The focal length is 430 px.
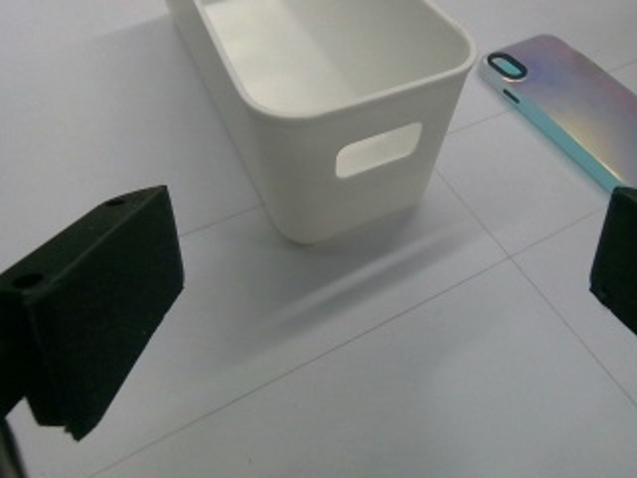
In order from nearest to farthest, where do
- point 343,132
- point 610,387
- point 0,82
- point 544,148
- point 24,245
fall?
point 343,132 < point 610,387 < point 24,245 < point 544,148 < point 0,82

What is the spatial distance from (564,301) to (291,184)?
0.484 feet

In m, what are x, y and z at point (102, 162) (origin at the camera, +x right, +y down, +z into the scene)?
(-0.128, -0.046, 0.269)

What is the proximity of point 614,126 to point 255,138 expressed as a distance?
244mm

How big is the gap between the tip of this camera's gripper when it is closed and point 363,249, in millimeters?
123

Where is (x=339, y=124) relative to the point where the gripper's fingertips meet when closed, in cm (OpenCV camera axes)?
(-0.7, -3.7, 5.0)

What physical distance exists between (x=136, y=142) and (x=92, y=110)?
0.148 feet

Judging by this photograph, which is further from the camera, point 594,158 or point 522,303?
point 594,158

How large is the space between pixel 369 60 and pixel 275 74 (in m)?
0.081

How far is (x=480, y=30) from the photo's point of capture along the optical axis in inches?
13.34

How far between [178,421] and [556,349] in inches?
6.80

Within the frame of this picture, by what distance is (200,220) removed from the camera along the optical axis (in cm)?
24.3

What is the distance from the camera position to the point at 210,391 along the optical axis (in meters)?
0.192

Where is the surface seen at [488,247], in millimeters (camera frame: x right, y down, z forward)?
(92, 5, 226)

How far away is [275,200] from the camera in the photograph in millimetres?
201

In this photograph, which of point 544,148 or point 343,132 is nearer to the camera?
point 343,132

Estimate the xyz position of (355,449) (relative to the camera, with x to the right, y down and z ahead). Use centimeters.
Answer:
(1.5, 8.6, 17.6)

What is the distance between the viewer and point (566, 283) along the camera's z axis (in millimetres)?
212

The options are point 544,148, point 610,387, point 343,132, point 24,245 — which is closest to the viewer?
point 343,132

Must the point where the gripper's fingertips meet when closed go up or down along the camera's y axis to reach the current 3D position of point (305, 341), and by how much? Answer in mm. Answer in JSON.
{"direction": "down", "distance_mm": 52}

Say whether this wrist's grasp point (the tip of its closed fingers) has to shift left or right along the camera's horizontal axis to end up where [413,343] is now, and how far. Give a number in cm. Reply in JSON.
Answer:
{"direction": "right", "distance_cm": 3.0}

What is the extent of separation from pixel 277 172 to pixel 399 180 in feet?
0.207

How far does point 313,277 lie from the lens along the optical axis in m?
0.221

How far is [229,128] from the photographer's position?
0.265m

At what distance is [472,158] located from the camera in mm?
263

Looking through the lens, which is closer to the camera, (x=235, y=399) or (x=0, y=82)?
(x=235, y=399)

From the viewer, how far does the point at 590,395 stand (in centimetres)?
18.2
